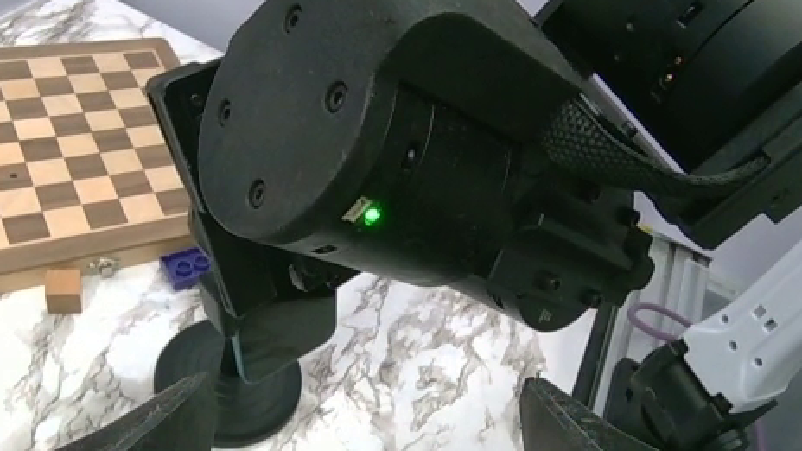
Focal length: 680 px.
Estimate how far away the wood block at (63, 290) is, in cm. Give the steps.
Physical size ≈ 3.4 cm
Endpoints: (63, 270), (63, 313)
Apparent size = 313 − 270 = 43 px
Depth = focal length × physical size ÷ apparent size = 680 × 3.4 ÷ 43 = 53.8 cm
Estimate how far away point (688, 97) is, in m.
0.163
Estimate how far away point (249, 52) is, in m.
0.154
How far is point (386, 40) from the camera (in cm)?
12.3
